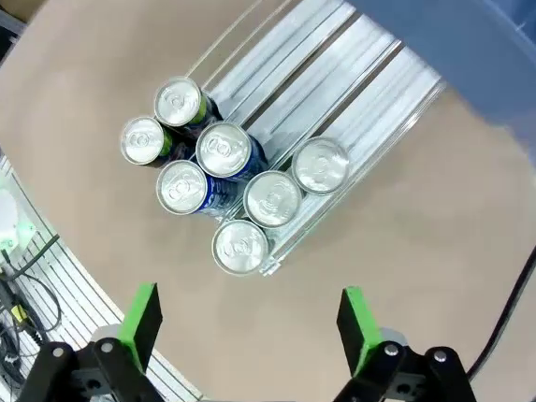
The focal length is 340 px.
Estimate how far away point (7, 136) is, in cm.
53.9
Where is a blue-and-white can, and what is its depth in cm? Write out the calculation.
Location: (230, 154)
Edges: (214, 176), (248, 133)
Apparent size = √((248 − 214)² + (176 − 133)²) = 55 px
Physical size ≈ 5.0 cm
Depth = focal length × physical size / apparent size = 340 × 5.0 / 55 = 30.9 cm
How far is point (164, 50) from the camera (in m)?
0.470
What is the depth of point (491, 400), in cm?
36.9
